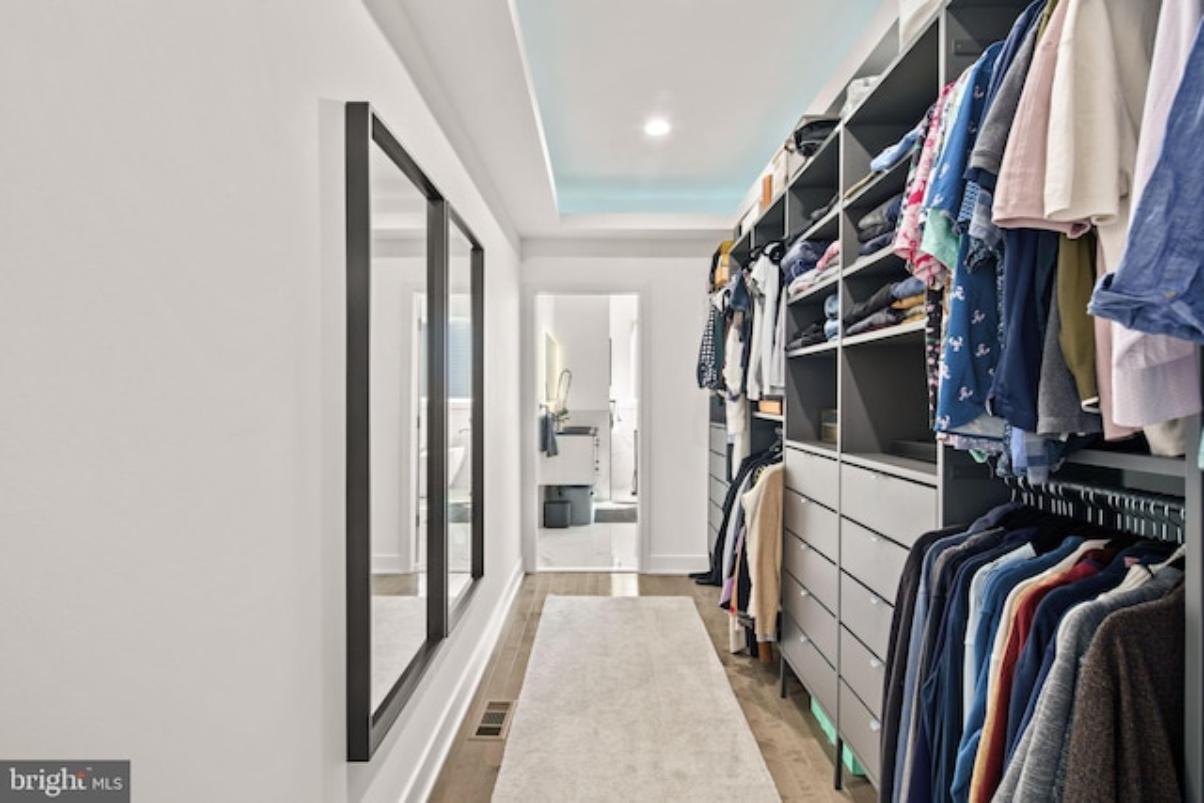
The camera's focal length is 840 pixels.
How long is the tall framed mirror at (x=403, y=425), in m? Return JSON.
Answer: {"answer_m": 2.001}
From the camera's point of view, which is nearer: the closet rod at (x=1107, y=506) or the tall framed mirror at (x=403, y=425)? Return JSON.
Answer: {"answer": "closet rod"}
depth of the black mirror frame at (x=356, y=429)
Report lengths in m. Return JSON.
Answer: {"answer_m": 2.145}
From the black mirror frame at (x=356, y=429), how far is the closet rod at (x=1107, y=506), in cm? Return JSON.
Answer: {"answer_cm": 180.6}
